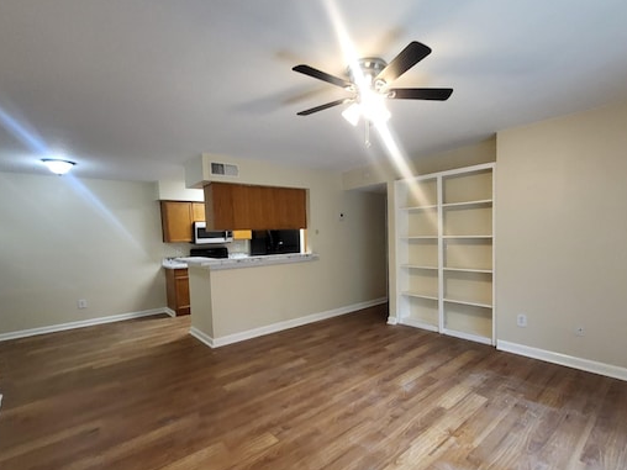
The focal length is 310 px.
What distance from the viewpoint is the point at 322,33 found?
165cm

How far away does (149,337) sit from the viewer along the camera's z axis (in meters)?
4.32

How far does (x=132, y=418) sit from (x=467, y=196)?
412cm

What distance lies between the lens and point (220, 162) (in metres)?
4.00

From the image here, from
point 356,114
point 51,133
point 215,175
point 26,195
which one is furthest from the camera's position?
point 26,195

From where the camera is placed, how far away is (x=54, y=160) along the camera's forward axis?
13.0 ft

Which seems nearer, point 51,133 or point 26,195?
point 51,133

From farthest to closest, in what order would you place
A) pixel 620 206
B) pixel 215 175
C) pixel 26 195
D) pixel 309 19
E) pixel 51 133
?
pixel 26 195 > pixel 215 175 > pixel 51 133 > pixel 620 206 > pixel 309 19

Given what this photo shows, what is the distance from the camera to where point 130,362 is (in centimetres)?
347

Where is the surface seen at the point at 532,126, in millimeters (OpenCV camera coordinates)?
(2216, -1081, 3011)

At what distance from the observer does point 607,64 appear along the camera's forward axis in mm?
1911

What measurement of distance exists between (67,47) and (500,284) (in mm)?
4023

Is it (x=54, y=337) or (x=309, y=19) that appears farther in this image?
(x=54, y=337)

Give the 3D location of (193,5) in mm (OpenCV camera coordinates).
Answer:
(-529, -1022, 1459)

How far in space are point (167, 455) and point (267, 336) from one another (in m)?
2.26

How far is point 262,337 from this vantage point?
4.11 m

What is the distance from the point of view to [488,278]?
12.1ft

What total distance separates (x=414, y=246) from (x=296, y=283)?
6.09 ft

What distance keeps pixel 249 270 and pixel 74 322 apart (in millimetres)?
3114

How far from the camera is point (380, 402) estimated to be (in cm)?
236

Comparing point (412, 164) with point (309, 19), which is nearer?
point (309, 19)

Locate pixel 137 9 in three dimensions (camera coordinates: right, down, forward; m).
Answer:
(-0.78, -1.01, 1.49)

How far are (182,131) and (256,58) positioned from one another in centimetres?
152
